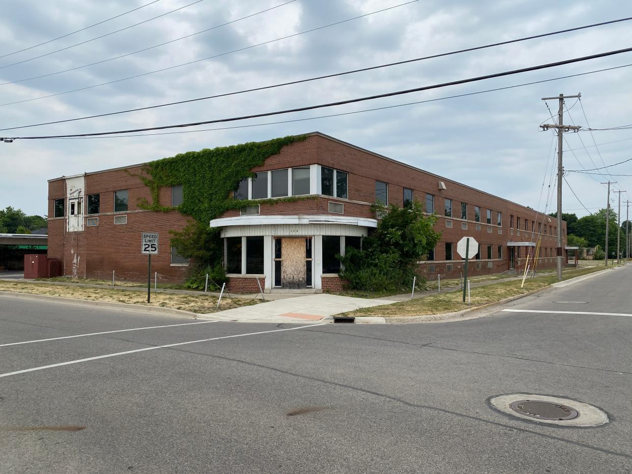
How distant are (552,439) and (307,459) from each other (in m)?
2.48

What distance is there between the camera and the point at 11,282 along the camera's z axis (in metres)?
29.6

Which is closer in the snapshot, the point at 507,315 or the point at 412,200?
the point at 507,315

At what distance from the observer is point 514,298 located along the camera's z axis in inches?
785

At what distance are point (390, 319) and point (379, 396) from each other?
808 centimetres

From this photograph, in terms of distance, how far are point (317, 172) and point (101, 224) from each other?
17.9 meters

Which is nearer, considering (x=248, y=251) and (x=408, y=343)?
(x=408, y=343)

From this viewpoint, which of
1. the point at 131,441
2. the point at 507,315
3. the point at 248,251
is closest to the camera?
the point at 131,441

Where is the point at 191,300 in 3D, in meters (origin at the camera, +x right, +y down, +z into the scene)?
(-4.95, 2.54, 18.55)

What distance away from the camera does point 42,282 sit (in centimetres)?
2992

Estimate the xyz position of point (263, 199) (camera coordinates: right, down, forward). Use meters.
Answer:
(-2.55, -1.83, 22.77)

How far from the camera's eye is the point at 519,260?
145 feet

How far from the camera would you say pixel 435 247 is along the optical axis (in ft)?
106

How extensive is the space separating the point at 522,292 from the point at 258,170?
46.1 ft

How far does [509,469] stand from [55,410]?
4.94 m

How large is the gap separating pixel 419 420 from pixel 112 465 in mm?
3107

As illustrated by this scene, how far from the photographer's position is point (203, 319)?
1460 cm

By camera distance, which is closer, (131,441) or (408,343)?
(131,441)

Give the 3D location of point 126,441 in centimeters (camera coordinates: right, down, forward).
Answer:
(-184, 200, 455)

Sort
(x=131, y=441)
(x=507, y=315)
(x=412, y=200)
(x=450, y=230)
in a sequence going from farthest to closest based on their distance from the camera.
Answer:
(x=450, y=230)
(x=412, y=200)
(x=507, y=315)
(x=131, y=441)

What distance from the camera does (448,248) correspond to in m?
34.2

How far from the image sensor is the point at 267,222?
20891mm

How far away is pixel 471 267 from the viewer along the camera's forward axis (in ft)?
123
